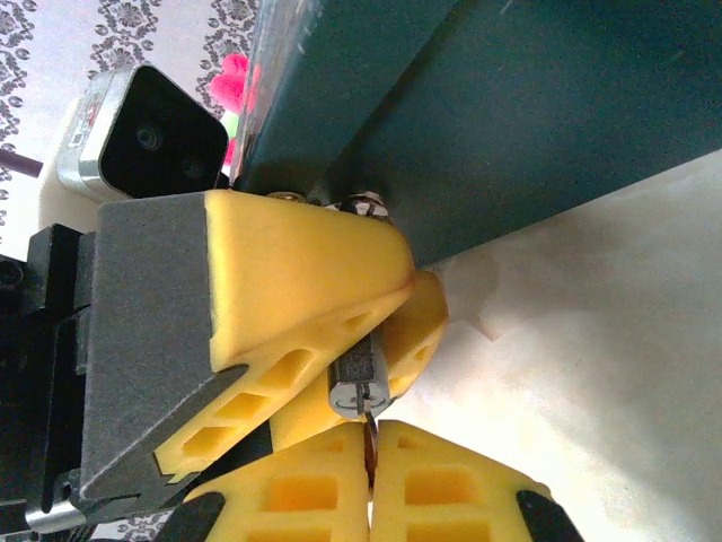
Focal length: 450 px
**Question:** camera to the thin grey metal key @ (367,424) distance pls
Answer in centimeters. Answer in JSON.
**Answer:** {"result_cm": 8.7}

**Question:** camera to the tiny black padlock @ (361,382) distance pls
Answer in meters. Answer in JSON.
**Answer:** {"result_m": 0.089}

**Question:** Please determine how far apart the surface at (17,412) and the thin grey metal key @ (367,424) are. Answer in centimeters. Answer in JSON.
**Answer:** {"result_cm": 7.2}

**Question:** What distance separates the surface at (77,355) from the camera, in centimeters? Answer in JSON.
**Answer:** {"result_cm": 10.2}

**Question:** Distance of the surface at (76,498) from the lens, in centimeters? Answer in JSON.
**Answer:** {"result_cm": 8.8}

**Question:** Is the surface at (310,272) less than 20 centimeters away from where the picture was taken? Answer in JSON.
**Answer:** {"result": true}

